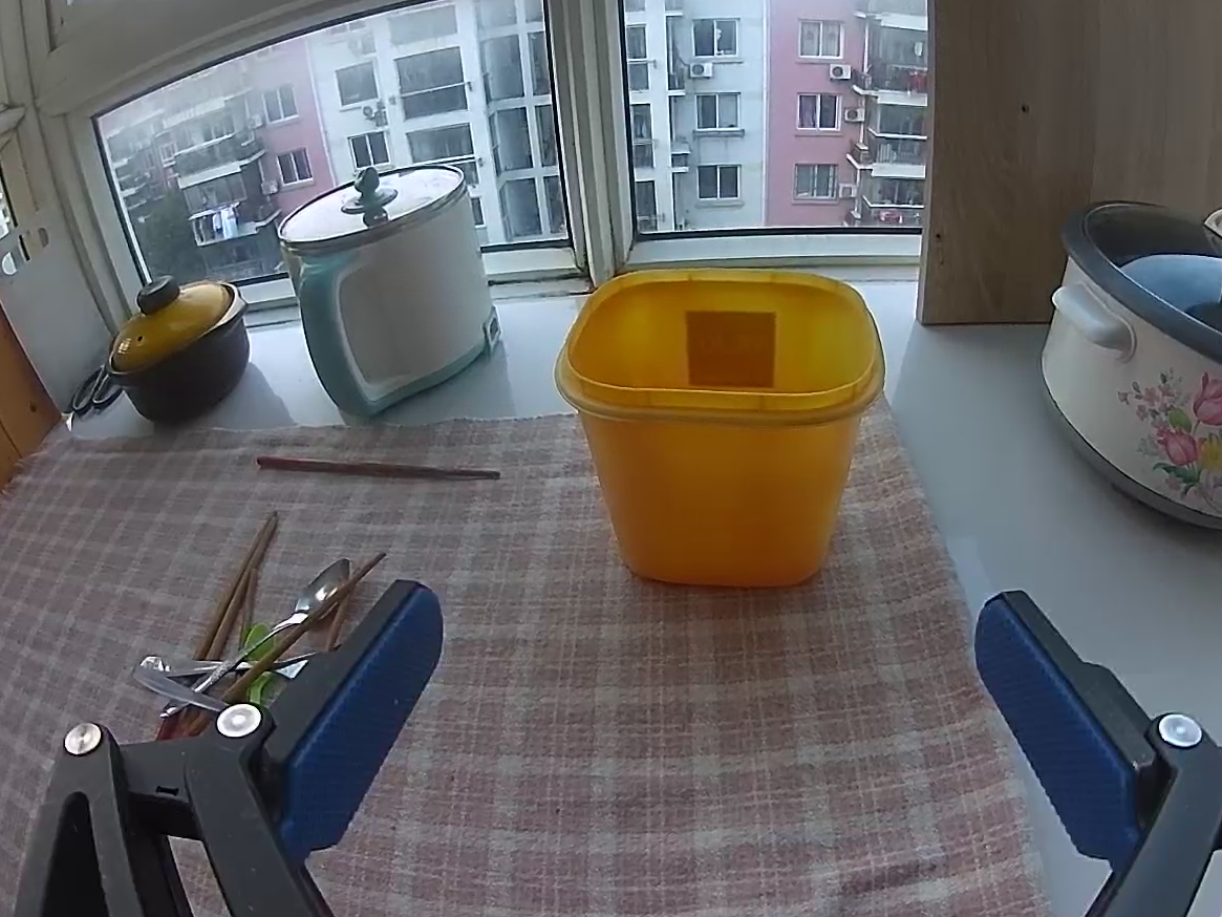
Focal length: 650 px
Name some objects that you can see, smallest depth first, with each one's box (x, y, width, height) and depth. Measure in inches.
yellow plastic bin: [556, 271, 328, 316]; 10.0 in
wooden chopstick: [194, 512, 85, 148]; 11.8 in
metal spoon: [191, 558, 160, 136]; 13.2 in
white slow cooker: [279, 166, 220, 248]; 16.8 in

